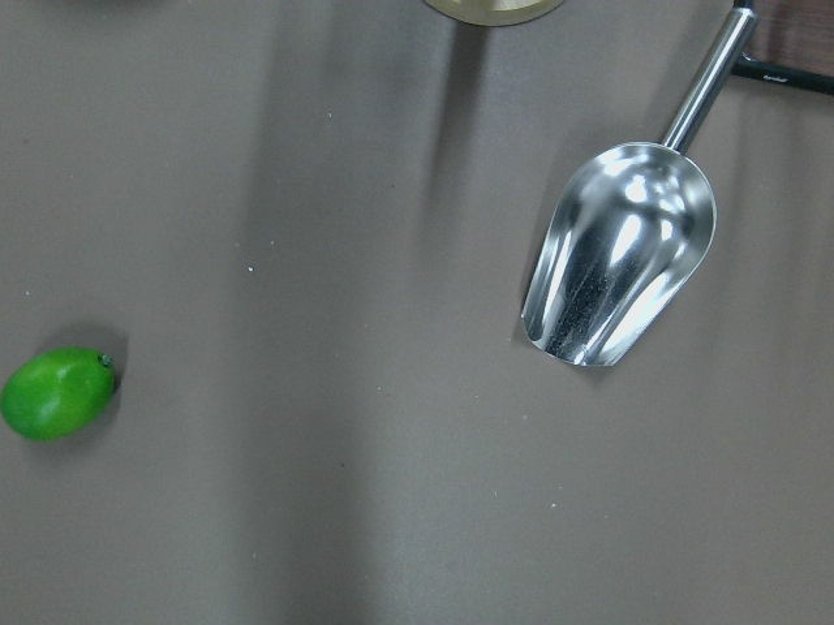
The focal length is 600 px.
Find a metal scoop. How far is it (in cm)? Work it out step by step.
Position in the image: (622, 253)
Edges: (612, 147), (714, 232)
Span in pixels = sqrt((714 - 612)**2 + (232 - 147)**2) = 133 px
Physical span ~ 8.5 cm
Depth = focal length * physical span / span in pixels = 600 * 8.5 / 133 = 38.3 cm
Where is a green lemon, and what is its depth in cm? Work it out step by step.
Position in the image: (57, 393)
Edges: (35, 355), (82, 426)
Span in pixels = sqrt((82 - 35)**2 + (426 - 355)**2) = 85 px
Physical span ~ 5.3 cm
Depth = focal length * physical span / span in pixels = 600 * 5.3 / 85 = 37.4 cm
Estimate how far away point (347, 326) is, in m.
0.415
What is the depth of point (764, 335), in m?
0.419
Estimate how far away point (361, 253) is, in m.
0.415
